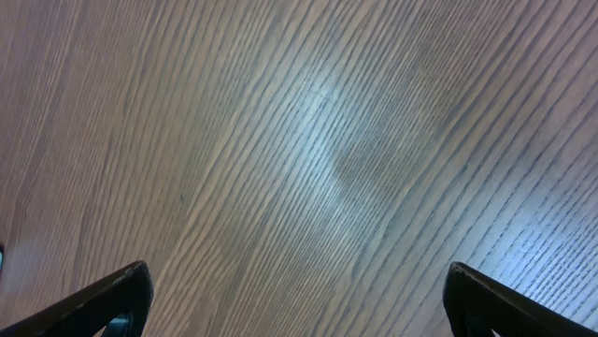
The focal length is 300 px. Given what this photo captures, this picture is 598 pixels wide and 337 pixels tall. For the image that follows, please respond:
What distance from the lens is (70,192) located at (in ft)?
1.161

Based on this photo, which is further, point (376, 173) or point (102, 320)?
point (376, 173)

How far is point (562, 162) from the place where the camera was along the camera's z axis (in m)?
0.215

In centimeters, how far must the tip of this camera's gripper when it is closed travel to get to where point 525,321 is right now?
5.8

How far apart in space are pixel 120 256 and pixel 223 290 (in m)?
0.134

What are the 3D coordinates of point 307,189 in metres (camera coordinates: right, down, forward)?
(0.010, 0.020, 0.271)

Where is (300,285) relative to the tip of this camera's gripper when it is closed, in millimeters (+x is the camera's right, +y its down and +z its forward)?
(4, 76, 190)

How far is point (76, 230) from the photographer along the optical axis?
1.178 feet

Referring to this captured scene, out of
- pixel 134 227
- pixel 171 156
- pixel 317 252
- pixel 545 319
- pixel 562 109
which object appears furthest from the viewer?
pixel 134 227

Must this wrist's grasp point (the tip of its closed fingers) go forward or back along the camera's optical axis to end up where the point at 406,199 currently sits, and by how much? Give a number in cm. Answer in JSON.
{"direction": "forward", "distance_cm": 15.4}

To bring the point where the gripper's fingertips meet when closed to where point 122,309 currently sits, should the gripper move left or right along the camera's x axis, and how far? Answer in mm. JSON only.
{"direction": "left", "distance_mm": 46}

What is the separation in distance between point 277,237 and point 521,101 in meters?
0.224

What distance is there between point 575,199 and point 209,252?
12.20 inches

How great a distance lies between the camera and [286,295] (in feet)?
0.954

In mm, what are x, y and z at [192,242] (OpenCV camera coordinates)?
(-108, 79, 314)

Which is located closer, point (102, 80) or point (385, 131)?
point (385, 131)

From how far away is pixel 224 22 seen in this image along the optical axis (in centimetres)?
27.4

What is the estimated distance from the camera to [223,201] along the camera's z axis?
0.297m

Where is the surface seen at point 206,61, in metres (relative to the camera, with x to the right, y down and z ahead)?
(-0.084, -0.099, 0.283)

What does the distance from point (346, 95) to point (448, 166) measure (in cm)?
9.8

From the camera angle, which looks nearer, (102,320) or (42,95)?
(102,320)

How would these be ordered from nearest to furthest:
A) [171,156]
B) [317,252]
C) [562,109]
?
[562,109] → [317,252] → [171,156]

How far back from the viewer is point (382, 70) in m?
0.241

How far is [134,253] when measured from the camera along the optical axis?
0.338 m

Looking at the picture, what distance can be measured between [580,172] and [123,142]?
0.402 m

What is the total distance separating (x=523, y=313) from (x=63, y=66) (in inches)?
17.03

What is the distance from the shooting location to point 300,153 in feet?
0.883
